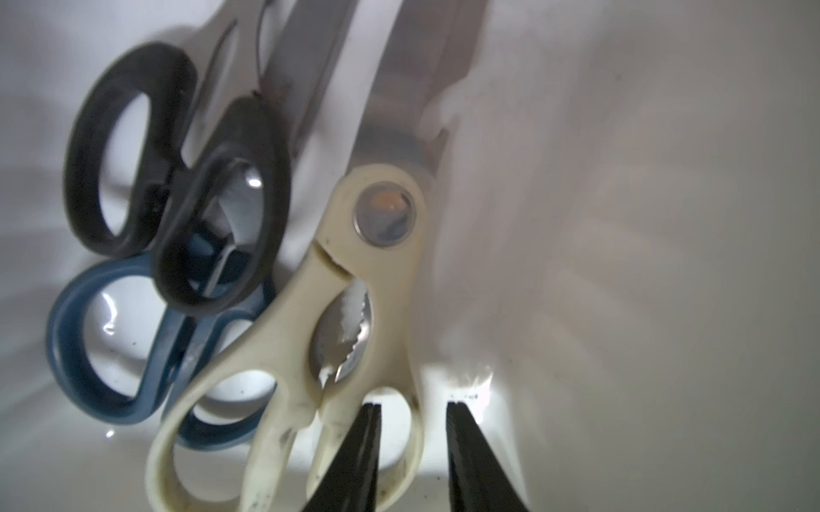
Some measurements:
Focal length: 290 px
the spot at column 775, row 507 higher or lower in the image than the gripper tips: lower
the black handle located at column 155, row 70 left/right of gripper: left
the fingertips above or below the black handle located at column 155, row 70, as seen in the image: below
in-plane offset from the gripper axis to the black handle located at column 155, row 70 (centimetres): 5.8 to the left, then 9.4 up
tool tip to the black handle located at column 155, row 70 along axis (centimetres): 1.3
